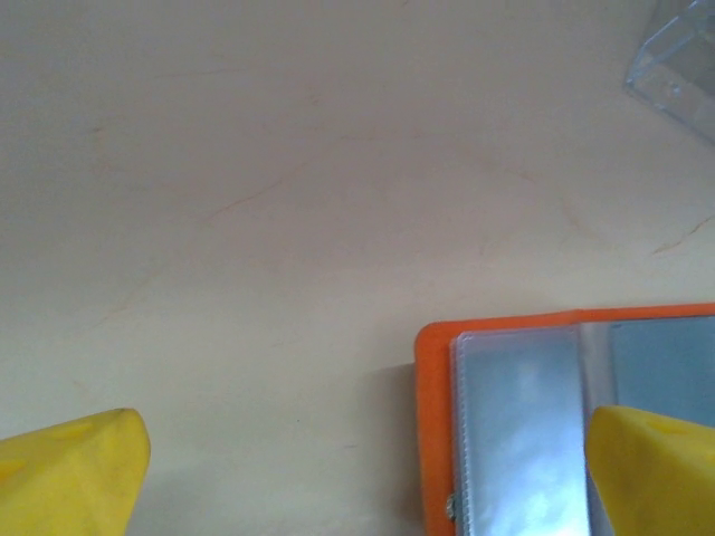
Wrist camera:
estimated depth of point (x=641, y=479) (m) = 0.076
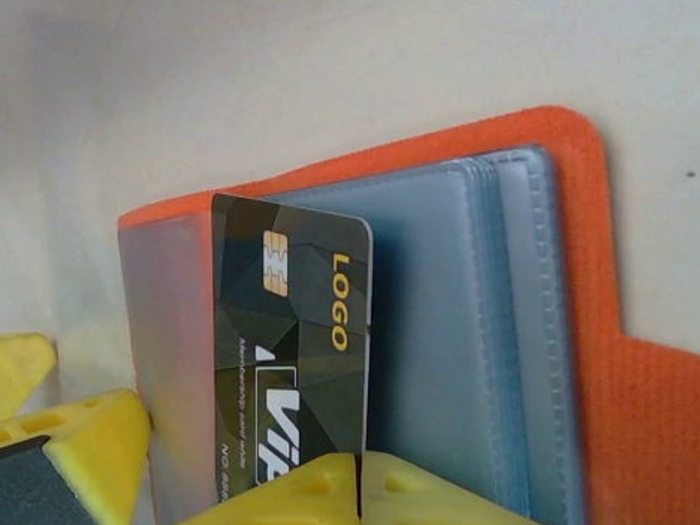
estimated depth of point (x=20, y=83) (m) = 0.250
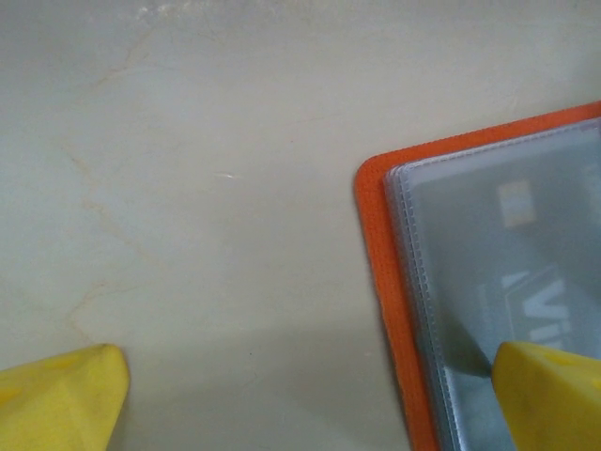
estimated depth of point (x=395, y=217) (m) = 0.093
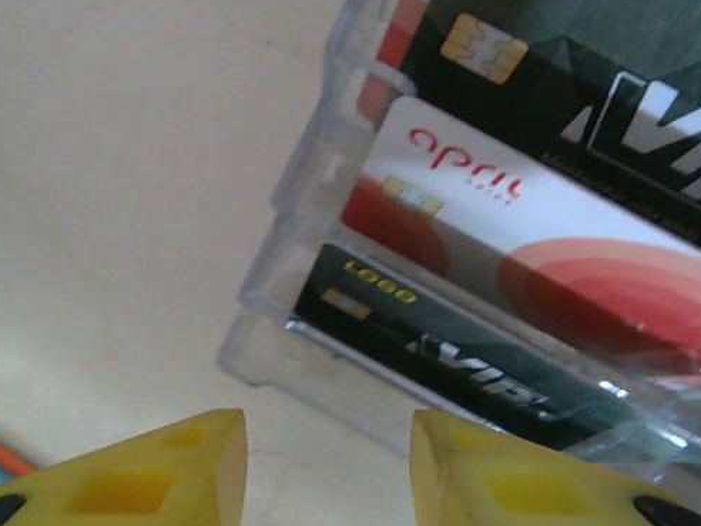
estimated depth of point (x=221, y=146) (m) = 0.174
